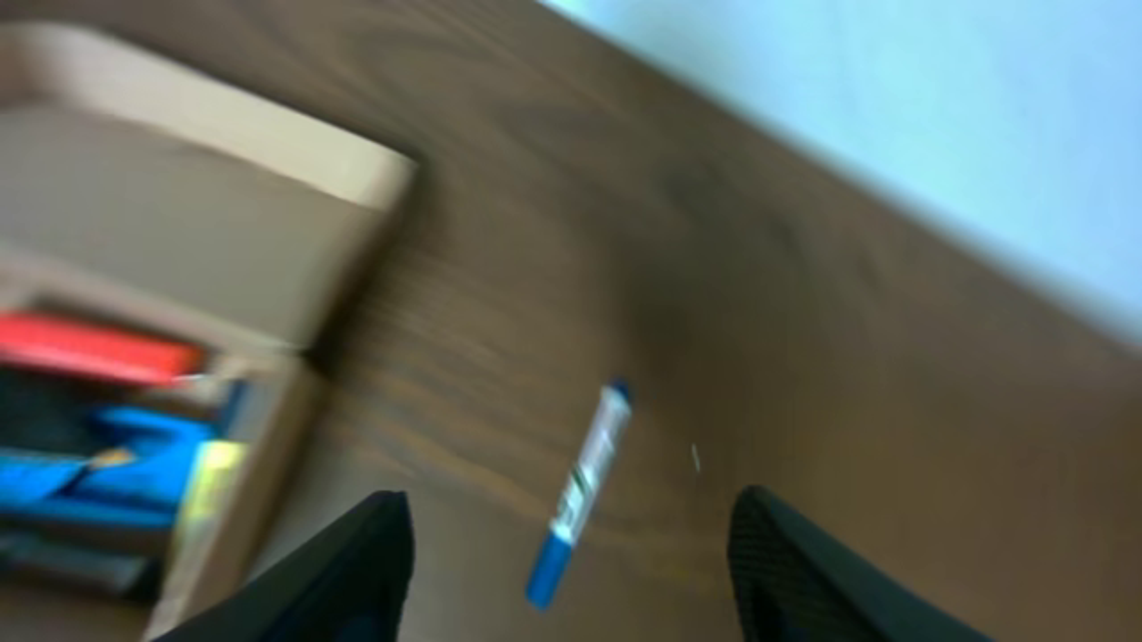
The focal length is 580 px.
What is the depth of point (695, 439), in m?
0.390
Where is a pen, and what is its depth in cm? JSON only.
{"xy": [580, 485], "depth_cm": 36.3}
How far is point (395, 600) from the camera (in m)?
0.090
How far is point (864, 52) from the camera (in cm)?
39.5
